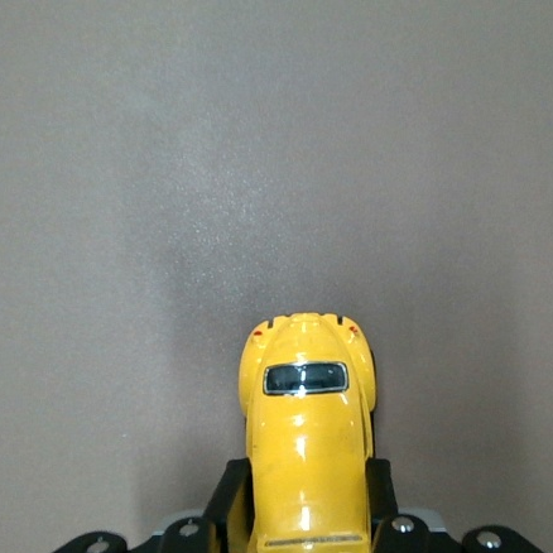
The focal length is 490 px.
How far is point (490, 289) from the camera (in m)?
0.191
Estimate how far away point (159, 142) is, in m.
0.182
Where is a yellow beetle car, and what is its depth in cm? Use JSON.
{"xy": [306, 388], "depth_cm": 15.5}
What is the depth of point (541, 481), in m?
0.191
